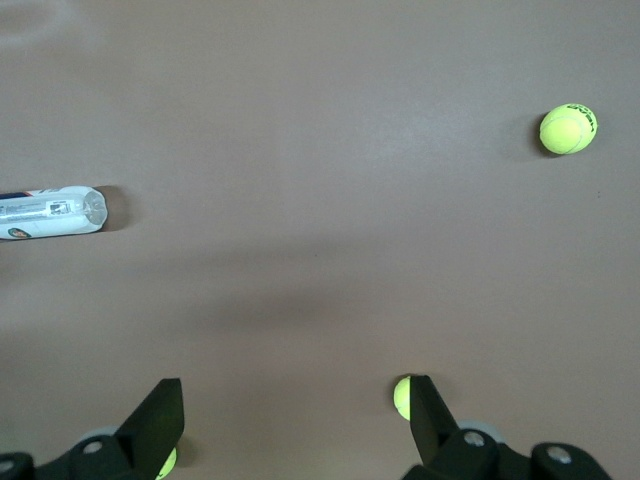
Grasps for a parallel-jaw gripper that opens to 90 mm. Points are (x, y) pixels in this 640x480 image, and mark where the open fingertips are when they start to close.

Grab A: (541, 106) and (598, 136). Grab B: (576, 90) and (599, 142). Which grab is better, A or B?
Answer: A

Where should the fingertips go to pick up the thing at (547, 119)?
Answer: [[560, 98], [569, 160]]

